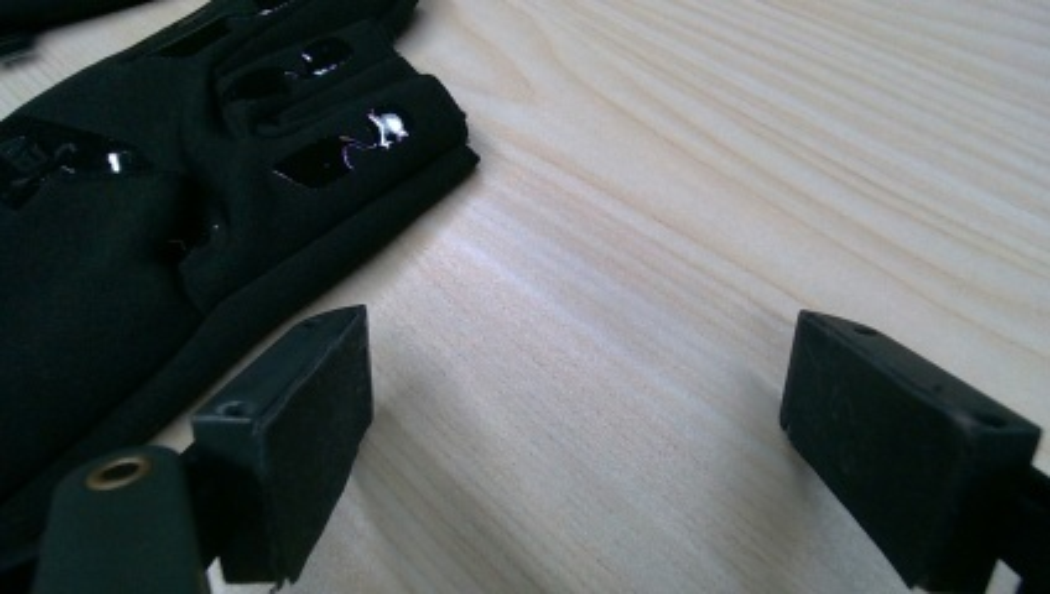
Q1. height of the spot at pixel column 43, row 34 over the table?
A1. Relative to the table, the height of the spot at pixel column 43, row 34 is 0 mm.

